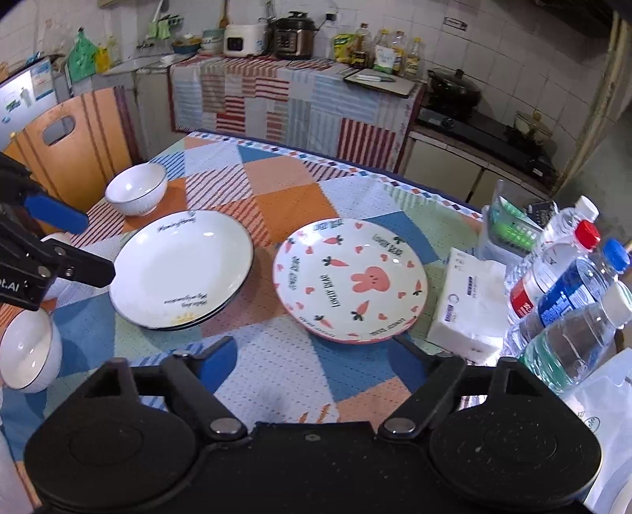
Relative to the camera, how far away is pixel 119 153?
616 millimetres

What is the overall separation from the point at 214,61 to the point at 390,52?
3.005ft

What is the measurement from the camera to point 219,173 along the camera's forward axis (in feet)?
1.77

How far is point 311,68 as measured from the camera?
1119mm

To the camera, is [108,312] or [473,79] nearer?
[108,312]

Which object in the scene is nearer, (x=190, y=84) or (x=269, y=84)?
(x=269, y=84)

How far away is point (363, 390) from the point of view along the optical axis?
11.93 inches

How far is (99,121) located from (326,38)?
129.2 cm

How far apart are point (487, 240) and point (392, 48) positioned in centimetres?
129.1

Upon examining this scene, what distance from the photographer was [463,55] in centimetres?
102.1

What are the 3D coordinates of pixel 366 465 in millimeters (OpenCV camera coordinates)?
(10, 36, 46)

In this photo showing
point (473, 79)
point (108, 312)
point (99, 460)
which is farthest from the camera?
point (473, 79)

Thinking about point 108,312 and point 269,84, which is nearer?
point 108,312

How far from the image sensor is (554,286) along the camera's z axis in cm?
21.7

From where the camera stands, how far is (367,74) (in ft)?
3.55

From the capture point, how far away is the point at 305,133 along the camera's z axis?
1296 mm

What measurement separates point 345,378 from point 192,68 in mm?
1649

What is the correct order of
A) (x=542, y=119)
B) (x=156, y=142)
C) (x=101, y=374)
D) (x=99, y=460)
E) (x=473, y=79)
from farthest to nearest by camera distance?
(x=156, y=142) → (x=473, y=79) → (x=542, y=119) → (x=101, y=374) → (x=99, y=460)

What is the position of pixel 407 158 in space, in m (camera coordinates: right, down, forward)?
(0.426, -0.509, 1.190)

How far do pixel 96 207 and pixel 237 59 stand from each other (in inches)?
48.84

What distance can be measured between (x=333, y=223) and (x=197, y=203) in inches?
9.66

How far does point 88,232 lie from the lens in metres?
0.42

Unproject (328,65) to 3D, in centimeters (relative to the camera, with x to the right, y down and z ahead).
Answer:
(8.3, -103.1, 119.3)
